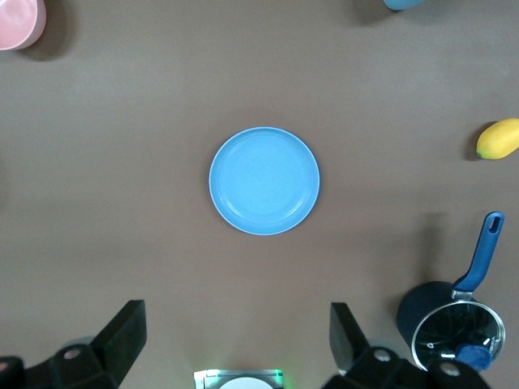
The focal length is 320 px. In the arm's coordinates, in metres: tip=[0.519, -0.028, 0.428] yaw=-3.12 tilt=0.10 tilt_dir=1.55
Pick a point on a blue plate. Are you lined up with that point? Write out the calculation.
Blue plate: at (263, 174)
Going straight down, the gripper lands at: (254, 179)
Offset right in the picture: about 0.017 m
Offset up in the picture: about 0.010 m
Picture right, in the arm's axes = (cos(yaw), sin(yaw)) = (cos(-3.12), sin(-3.12)) = (-1.000, -0.022)
Picture up, in the arm's axes = (-sin(yaw), cos(yaw)) = (0.022, -1.000)
Move = offset right * picture right + offset up * picture up = 0.017 * (-1.000, -0.022) + 0.010 * (0.022, -1.000) = (-0.017, -0.010) m
Target = tip + move = (0.519, -0.028) + (-0.017, -0.010) = (0.502, -0.038) m
Distance to move = sqrt((-0.017)^2 + (-0.010)^2) = 0.01972 m
Lined up (within 0.02 m)? 0.01972 < 0.02, so yes
